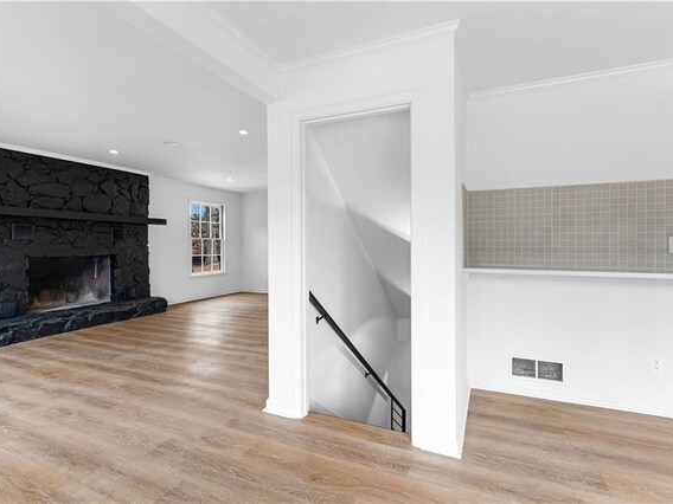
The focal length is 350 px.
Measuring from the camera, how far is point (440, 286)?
2.04m

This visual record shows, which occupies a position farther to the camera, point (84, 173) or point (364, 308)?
point (84, 173)

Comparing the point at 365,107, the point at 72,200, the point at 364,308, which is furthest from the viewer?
the point at 72,200

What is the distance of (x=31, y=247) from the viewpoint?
5369 mm

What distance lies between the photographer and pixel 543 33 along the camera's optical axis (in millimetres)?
2043

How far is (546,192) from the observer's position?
8.85ft

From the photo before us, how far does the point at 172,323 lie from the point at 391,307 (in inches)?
140

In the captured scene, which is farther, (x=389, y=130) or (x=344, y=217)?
(x=344, y=217)

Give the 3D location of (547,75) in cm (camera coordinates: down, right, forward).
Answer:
(-133, 159, 253)

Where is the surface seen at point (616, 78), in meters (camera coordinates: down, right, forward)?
(-1.28, 2.08, 2.47)

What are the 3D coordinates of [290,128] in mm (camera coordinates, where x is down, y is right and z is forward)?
(-879, -317, 2488)

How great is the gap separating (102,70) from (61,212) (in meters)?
3.62

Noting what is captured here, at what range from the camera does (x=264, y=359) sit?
3854 mm

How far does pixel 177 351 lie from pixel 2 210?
3.17m

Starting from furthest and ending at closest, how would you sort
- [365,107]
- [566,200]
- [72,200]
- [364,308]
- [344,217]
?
[72,200]
[364,308]
[344,217]
[566,200]
[365,107]

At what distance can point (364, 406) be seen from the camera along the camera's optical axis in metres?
4.16

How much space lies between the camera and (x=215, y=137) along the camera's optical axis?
4588 millimetres

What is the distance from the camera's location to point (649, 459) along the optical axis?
192cm

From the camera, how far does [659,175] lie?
2.40 metres

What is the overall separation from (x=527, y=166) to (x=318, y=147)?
5.63ft

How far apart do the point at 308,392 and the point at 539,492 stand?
153cm

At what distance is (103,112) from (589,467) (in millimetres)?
5008

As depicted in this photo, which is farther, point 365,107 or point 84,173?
point 84,173
